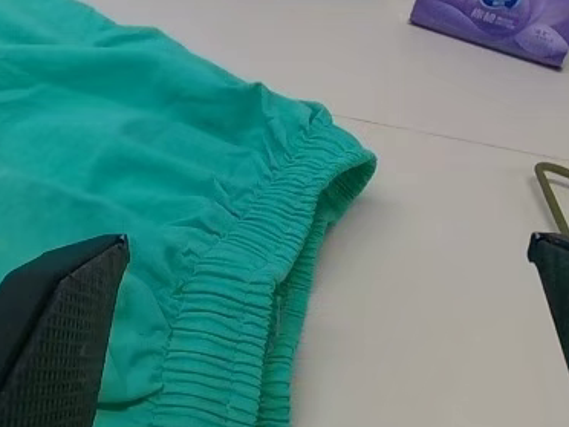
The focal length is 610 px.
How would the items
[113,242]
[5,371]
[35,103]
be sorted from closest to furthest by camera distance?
[5,371]
[113,242]
[35,103]

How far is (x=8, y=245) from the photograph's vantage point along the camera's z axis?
0.557 ft

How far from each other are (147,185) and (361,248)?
3.39 inches

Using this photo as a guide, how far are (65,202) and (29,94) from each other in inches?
3.71

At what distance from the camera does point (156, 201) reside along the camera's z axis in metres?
0.224

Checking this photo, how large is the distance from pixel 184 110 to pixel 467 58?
0.837 ft

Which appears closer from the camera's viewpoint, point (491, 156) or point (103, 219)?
point (103, 219)

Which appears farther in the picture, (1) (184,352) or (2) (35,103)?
(2) (35,103)

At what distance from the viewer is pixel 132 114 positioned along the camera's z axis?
0.264 meters

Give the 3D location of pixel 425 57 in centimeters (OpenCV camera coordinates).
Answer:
(10.0, -11.1, 42.9)

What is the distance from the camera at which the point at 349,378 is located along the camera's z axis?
184 millimetres

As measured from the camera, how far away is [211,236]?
206 mm

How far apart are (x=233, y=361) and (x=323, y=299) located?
0.170 feet

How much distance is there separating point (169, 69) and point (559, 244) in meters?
0.215

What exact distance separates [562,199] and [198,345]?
0.215 m

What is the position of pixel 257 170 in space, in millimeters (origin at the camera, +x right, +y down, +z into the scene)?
(-11, -18, 246)

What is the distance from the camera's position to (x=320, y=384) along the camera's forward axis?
18.0 centimetres

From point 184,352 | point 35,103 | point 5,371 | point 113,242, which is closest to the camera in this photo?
point 5,371

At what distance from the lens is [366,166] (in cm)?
25.5

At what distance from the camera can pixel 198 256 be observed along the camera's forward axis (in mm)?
194

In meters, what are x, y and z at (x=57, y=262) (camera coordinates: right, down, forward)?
(-0.031, 0.007, 0.082)

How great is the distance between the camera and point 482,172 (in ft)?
1.007

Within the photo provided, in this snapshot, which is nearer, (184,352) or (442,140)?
(184,352)
